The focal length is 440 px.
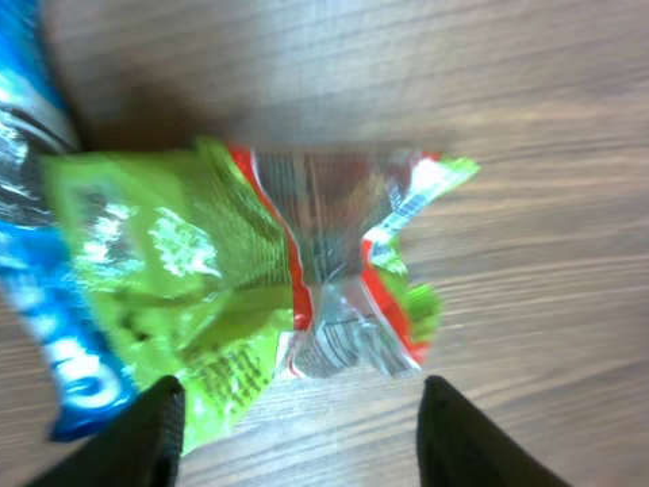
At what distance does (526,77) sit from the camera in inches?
8.15

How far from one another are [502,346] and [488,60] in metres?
0.164

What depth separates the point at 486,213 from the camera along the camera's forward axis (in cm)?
23.2

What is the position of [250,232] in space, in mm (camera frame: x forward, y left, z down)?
(179, 30, -5)

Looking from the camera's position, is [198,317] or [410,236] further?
[410,236]

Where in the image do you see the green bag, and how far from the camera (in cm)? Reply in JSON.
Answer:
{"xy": [185, 284], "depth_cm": 17.8}

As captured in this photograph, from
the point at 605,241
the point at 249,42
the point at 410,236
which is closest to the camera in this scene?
the point at 249,42

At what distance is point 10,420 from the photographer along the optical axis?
0.232 metres

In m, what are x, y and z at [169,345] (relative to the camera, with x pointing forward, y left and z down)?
(0.189, 0.068, 0.045)

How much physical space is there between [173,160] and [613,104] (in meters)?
0.208

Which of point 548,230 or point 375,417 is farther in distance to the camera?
point 375,417

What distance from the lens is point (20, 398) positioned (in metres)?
0.228

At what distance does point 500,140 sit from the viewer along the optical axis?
0.217 meters

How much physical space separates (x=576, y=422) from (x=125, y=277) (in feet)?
1.019

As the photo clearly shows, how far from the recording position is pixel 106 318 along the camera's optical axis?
0.575 ft

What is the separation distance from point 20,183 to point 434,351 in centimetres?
22.5

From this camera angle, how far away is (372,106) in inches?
7.85

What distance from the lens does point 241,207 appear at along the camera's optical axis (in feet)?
0.579
